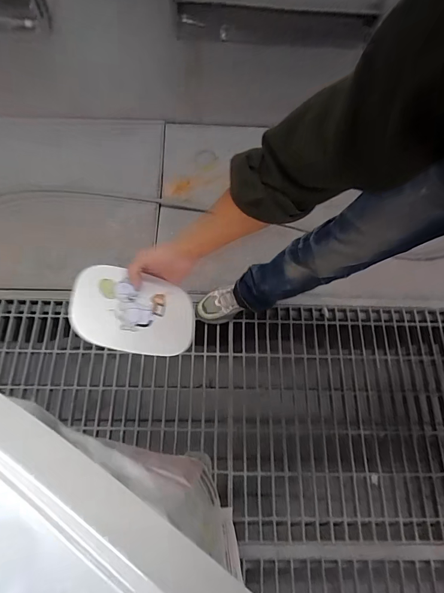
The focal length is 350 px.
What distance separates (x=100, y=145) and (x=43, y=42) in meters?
0.380

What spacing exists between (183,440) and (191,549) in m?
0.726

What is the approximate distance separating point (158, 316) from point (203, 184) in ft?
2.950

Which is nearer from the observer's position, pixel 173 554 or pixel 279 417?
pixel 173 554

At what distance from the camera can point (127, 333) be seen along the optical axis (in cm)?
52.0

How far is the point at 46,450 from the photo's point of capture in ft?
1.526

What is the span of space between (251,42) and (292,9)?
0.496ft

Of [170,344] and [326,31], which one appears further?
[326,31]

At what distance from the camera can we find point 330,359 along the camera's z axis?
3.721 ft

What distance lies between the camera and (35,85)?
1262 mm

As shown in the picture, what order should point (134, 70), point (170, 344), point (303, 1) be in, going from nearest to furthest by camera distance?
point (170, 344)
point (303, 1)
point (134, 70)

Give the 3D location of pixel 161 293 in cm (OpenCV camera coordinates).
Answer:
(-10.0, -0.5, 58.6)

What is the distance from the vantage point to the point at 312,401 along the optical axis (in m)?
1.325

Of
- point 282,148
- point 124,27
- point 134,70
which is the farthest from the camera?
point 134,70

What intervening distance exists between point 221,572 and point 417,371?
36.27 inches

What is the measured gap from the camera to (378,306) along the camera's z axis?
1.177 meters

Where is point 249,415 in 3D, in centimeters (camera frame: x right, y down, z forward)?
(10.2, 43.7, 129.1)

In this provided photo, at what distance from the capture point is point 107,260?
110.5 centimetres

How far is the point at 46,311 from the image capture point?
115.5 centimetres

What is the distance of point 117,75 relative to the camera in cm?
126.9

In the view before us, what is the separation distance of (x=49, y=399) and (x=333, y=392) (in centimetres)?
87.0

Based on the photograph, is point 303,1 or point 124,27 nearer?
point 303,1

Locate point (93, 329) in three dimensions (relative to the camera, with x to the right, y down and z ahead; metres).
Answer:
(-0.180, 0.047, 0.491)
